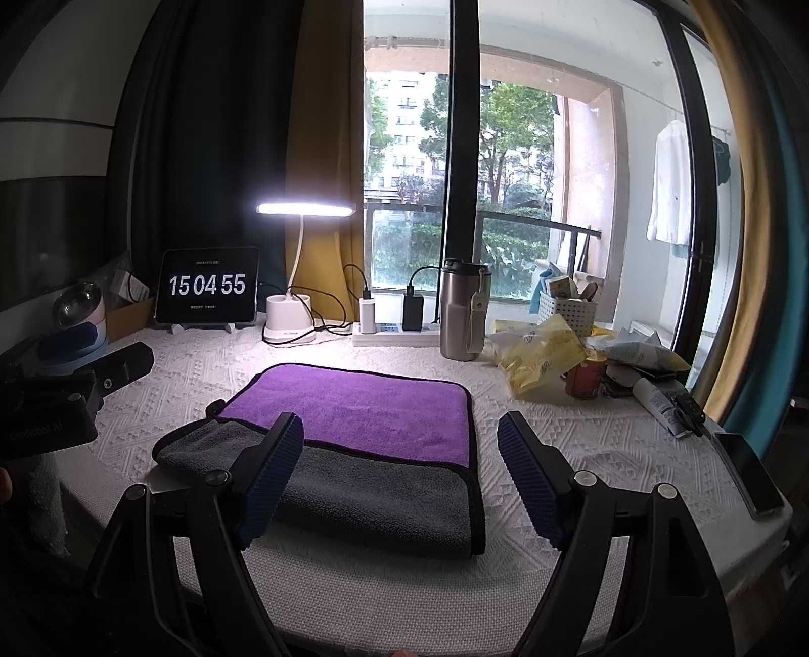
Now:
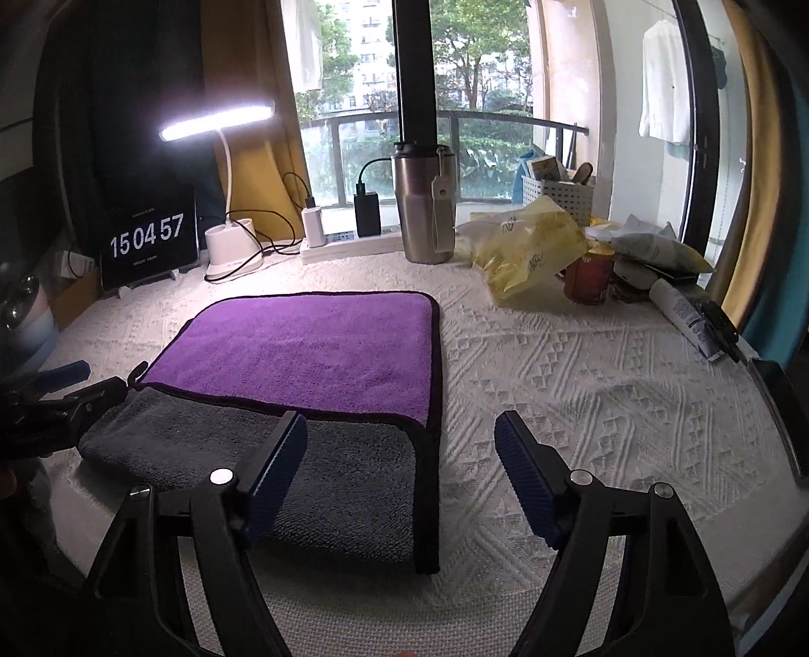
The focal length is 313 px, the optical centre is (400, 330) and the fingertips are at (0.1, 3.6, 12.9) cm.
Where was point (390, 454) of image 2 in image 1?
[448, 486]
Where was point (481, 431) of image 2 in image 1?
[504, 478]
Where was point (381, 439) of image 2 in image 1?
[441, 477]
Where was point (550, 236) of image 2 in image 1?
[559, 348]
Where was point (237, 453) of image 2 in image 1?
[331, 480]
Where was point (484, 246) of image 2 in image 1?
[508, 353]
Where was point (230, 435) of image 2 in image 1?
[323, 468]
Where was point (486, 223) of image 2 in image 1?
[512, 335]
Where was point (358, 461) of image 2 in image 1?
[426, 489]
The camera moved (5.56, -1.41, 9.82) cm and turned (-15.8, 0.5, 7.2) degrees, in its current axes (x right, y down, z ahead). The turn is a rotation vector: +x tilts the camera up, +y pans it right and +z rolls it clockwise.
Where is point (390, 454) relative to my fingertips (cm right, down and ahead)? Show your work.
Same point in image 1: (448, 486)
Lens distortion: too large to triangulate
Estimated depth ≈ 16.7 cm
Right of the camera ≈ -0.5 cm
Down from the camera ≈ 7.0 cm
From the fingertips = (right, down, depth) − fingertips = (-0.5, 7.0, 16.7) − (0.1, 3.6, 12.9) = (-0.6, 3.4, 3.8) cm
Would the fingertips close on that exact spot? no
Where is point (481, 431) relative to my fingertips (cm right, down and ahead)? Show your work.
Same point in image 1: (504, 478)
Lens distortion: too large to triangulate
Estimated depth ≈ 19.0 cm
Right of the camera ≈ 5.2 cm
Down from the camera ≈ 6.5 cm
From the fingertips = (right, down, depth) − fingertips = (5.2, 6.5, 19.0) − (0.1, 3.6, 12.9) = (5.1, 2.9, 6.1) cm
Would the fingertips close on that exact spot? no
